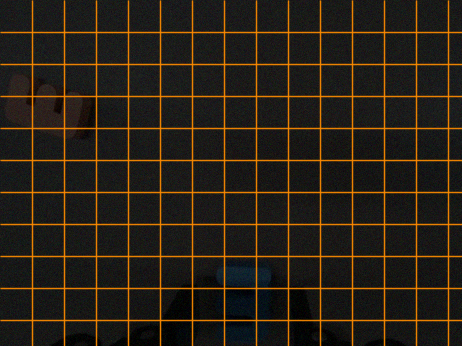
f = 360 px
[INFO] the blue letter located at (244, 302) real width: 24mm.
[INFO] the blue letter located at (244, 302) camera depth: 161mm.
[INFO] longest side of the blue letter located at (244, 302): 38mm.
